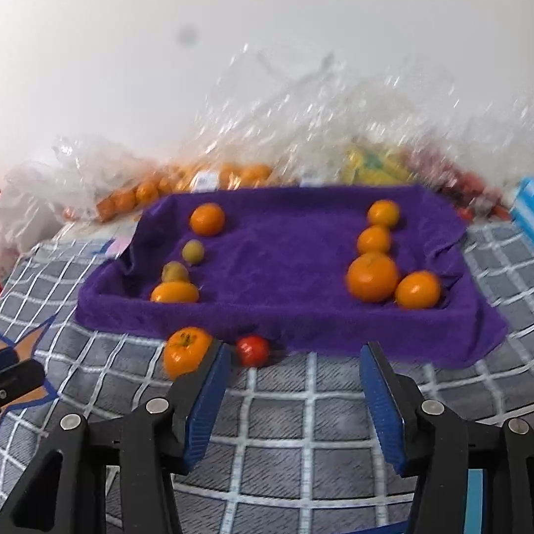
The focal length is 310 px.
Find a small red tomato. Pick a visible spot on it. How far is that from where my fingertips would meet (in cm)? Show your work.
Where the fingertips would meet: pixel (296, 354), depth ≈ 12.9 cm
Small red tomato: pixel (253, 350), depth ≈ 20.6 cm
Ahead = object depth - fingertip depth = 20.6 - 12.9 = 7.7 cm
Right of the fingertips ≈ -3.0 cm
Down from the fingertips ≈ 1.9 cm
Distance = sqrt(ahead^2 + right^2 + down^2) = sqrt(7.7^2 + (-3.0)^2 + 1.9^2) = 8.5 cm
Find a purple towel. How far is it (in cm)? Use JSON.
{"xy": [289, 251], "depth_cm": 31.5}
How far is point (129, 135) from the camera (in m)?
0.47
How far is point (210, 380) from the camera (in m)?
0.09
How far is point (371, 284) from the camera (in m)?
0.23
